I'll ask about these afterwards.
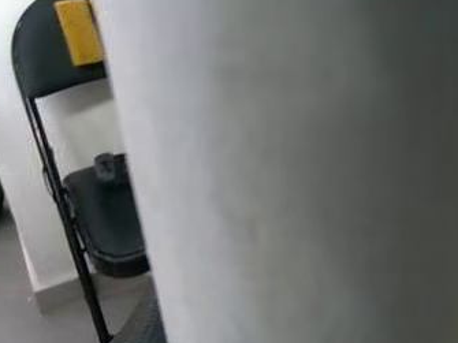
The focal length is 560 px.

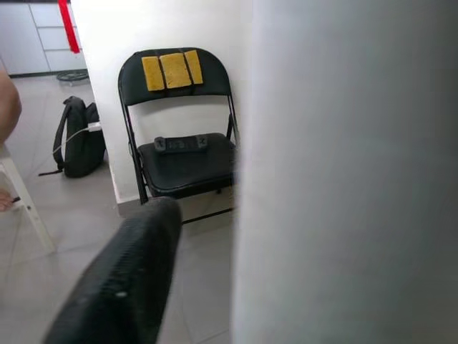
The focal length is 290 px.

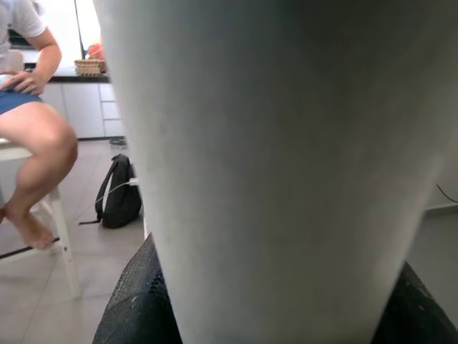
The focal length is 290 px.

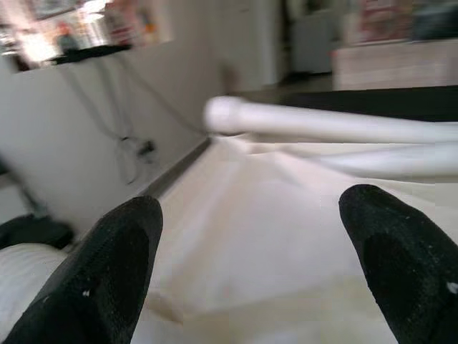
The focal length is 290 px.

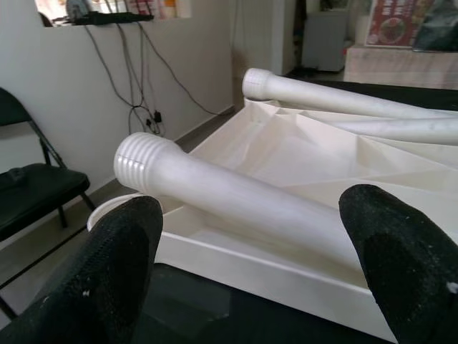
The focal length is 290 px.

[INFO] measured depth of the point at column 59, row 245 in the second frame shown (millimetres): 1168
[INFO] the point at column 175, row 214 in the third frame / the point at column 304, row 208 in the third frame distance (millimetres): 25
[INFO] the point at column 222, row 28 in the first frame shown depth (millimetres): 46
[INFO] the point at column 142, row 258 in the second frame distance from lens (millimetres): 66
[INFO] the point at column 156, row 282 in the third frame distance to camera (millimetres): 67
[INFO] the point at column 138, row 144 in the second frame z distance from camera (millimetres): 1138
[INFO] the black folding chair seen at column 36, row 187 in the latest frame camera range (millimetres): 921
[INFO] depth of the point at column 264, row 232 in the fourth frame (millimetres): 204
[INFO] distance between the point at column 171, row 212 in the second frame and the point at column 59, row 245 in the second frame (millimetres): 1294
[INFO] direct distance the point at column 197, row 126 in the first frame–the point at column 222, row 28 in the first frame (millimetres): 9
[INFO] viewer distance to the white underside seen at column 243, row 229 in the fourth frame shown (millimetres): 210
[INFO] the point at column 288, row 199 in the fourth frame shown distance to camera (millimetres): 230
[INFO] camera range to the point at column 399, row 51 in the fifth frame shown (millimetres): 1016
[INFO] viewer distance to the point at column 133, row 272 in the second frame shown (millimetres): 62
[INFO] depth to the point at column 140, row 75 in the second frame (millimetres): 977
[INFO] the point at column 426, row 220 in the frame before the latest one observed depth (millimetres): 70
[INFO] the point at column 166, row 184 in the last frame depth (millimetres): 191
